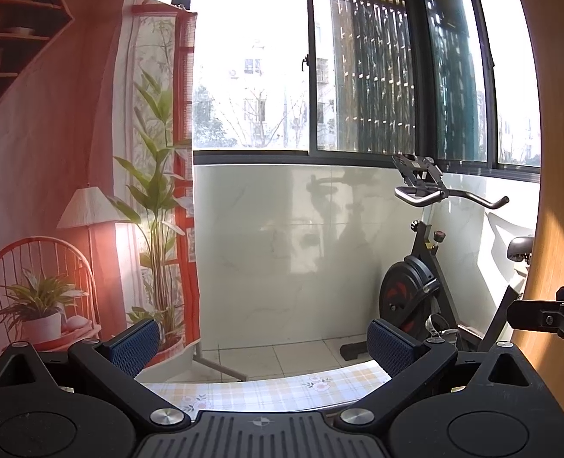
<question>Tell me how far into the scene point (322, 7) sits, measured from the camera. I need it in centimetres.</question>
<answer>159.2 cm</answer>
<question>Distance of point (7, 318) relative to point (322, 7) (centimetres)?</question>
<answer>211.3 cm</answer>
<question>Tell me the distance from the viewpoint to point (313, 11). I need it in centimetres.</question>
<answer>153.5 cm</answer>
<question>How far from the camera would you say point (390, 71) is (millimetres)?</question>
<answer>1771 mm</answer>
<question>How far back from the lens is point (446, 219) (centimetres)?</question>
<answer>152.5 cm</answer>
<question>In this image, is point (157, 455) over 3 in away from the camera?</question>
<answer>no</answer>
